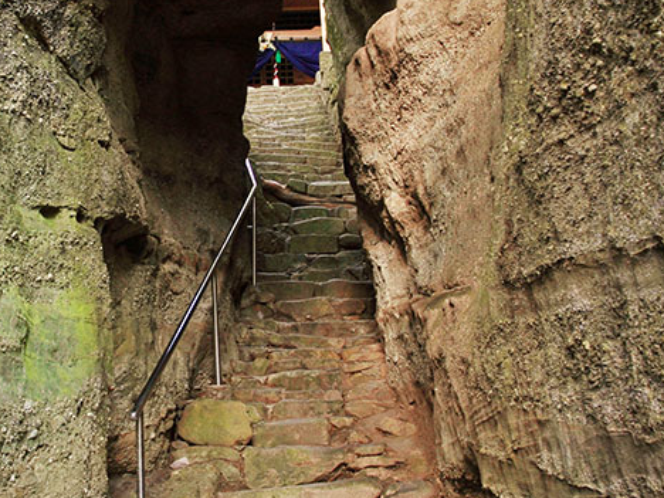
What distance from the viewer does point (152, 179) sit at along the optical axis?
18.9ft

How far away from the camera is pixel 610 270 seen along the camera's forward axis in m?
2.74

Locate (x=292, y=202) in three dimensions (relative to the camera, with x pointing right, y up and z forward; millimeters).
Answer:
(-476, 539, 8899)

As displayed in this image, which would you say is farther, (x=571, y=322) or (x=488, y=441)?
(x=488, y=441)

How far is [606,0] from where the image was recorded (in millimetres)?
2744

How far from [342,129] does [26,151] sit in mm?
3023

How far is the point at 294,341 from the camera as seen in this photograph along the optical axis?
6141 mm

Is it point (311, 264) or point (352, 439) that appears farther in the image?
point (311, 264)

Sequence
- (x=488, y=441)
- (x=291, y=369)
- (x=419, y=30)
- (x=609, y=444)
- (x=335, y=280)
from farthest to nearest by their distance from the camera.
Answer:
(x=335, y=280)
(x=291, y=369)
(x=419, y=30)
(x=488, y=441)
(x=609, y=444)

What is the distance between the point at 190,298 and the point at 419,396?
5.96ft

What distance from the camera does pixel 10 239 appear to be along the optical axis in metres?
3.19

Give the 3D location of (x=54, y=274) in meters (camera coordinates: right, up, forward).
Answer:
(-1.32, -0.13, 3.49)

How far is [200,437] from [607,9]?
3382 millimetres

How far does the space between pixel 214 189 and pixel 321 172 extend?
3.44 metres

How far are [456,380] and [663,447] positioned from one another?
1.59m

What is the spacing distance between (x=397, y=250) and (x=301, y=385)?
1171 mm

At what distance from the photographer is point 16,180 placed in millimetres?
3291

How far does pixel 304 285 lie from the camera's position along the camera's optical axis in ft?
22.8

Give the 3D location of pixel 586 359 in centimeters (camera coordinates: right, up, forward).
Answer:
(82, -37, 290)

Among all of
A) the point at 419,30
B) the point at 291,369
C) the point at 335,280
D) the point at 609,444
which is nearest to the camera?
the point at 609,444

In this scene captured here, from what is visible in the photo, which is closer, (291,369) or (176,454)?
(176,454)

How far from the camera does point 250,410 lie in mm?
5069

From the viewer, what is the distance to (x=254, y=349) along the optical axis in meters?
6.05
